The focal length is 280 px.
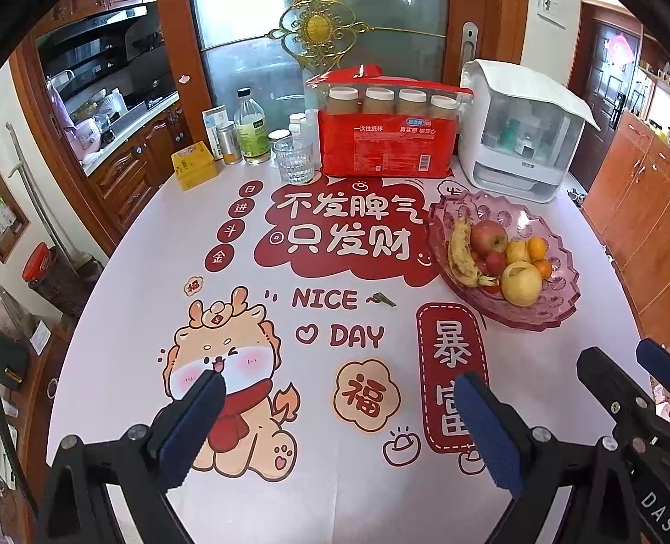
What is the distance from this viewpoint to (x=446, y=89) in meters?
0.444

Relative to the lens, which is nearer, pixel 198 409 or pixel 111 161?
pixel 198 409

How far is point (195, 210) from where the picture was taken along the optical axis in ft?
1.838

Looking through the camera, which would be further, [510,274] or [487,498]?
[510,274]

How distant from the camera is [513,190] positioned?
1.811 ft

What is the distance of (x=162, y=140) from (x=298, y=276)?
1721mm

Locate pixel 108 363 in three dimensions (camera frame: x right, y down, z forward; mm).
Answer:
(-380, 144, 340)

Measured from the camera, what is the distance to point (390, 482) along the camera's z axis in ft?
0.808

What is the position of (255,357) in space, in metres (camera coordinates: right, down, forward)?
(-0.105, 0.111, 0.351)

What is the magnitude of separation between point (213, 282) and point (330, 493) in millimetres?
355

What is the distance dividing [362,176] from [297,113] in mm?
258

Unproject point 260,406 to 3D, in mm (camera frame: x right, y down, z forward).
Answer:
(-92, 163, 309)

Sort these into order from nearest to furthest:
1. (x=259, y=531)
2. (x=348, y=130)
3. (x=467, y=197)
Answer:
(x=259, y=531), (x=467, y=197), (x=348, y=130)

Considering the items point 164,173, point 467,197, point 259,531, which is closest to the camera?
point 259,531

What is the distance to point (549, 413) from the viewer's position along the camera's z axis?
0.270 meters

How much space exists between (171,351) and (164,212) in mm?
376

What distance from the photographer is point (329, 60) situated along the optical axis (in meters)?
0.544

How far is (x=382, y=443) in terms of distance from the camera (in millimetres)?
277

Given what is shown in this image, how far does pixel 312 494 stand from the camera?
0.791 feet

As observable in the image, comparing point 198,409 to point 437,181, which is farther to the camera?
point 437,181

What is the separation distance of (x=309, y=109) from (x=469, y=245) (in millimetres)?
466

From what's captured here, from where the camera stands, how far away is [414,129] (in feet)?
1.613

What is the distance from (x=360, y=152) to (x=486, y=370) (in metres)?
0.455
